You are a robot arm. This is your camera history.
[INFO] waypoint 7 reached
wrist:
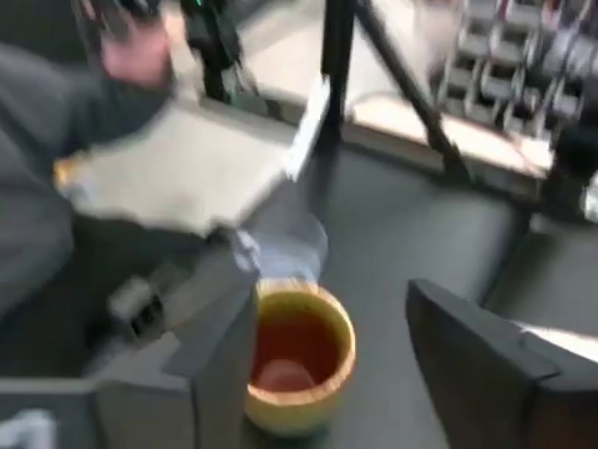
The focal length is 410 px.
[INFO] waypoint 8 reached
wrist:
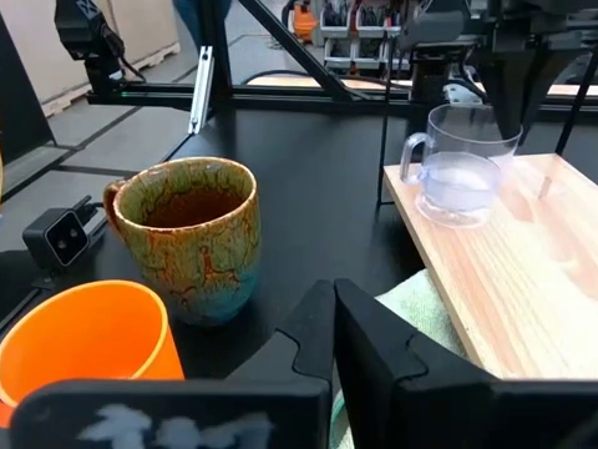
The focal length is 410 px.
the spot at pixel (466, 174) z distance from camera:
34.1 cm
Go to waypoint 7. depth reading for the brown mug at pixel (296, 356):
36.9 cm
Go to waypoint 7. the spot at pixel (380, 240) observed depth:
54.9 cm
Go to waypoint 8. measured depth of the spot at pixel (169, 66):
425.4 cm
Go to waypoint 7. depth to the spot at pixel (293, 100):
78.1 cm
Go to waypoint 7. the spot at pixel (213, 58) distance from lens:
74.5 cm
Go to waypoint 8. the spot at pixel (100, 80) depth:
78.8 cm
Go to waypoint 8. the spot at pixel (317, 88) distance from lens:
75.9 cm
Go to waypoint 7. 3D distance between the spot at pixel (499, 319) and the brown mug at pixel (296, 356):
30.9 cm
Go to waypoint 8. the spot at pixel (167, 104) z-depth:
78.4 cm
